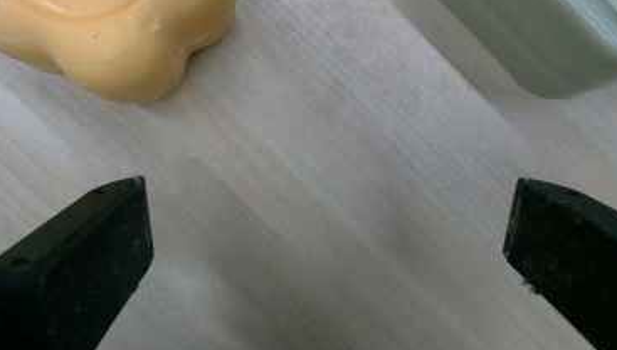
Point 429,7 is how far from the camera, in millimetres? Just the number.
122

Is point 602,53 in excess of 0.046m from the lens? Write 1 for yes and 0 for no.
1

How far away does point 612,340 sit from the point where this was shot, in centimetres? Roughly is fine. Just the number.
7

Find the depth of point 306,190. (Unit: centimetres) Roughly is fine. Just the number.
12

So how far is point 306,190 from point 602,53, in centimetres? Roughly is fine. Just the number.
9

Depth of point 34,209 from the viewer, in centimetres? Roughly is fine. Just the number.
11

